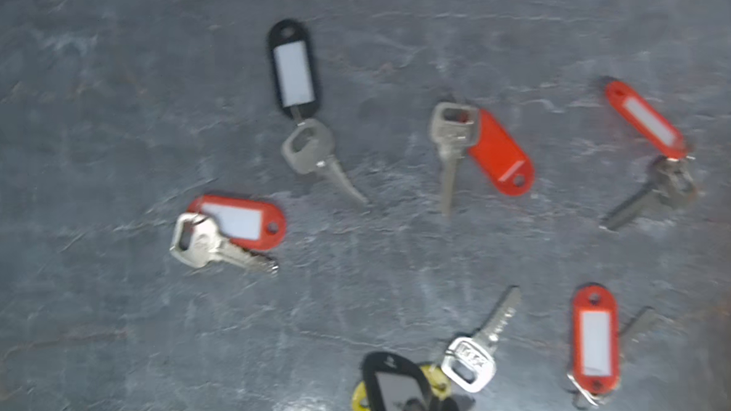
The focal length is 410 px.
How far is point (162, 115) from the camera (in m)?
0.21
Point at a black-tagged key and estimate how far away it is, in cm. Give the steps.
Position in the image: (289, 43)
Endpoints: (284, 20), (303, 119)
Size in pixels = sqrt((303 - 284)^2 + (119 - 20)^2) = 101 px
Actual size ≈ 4.9 cm
Distance = focal length * actual size / size in pixels = 410 * 4.9 / 101 = 19.9 cm
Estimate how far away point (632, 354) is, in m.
0.21
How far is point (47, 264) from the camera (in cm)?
20.5
